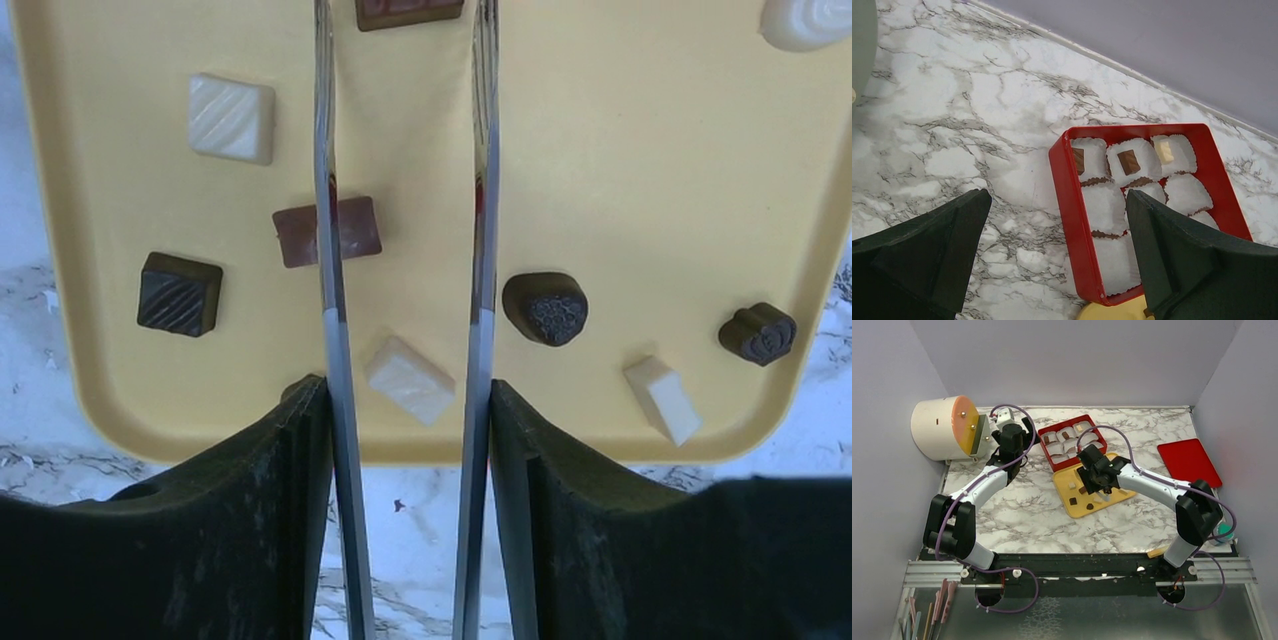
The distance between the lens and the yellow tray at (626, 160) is twenty centimetres.
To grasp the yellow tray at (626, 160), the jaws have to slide right.
